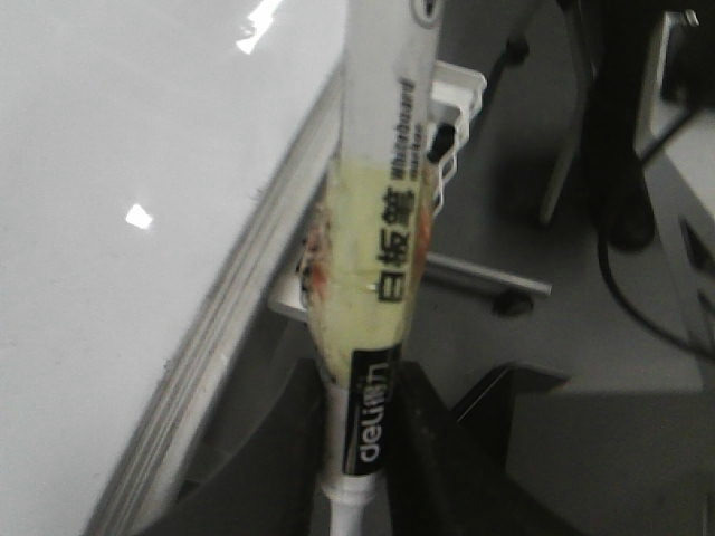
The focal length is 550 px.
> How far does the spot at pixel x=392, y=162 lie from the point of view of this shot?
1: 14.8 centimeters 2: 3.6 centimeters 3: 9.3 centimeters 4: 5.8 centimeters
3
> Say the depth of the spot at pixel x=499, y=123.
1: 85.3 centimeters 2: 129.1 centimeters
2
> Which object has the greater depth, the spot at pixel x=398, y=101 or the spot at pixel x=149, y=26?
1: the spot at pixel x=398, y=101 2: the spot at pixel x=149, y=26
2
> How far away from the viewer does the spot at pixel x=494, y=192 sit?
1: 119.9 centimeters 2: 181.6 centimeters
1
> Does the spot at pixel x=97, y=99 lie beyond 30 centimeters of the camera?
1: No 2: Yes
1
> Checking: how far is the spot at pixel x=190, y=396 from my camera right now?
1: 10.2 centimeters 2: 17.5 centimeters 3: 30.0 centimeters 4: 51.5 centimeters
2
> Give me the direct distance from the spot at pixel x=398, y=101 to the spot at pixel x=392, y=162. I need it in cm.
1.0 centimeters
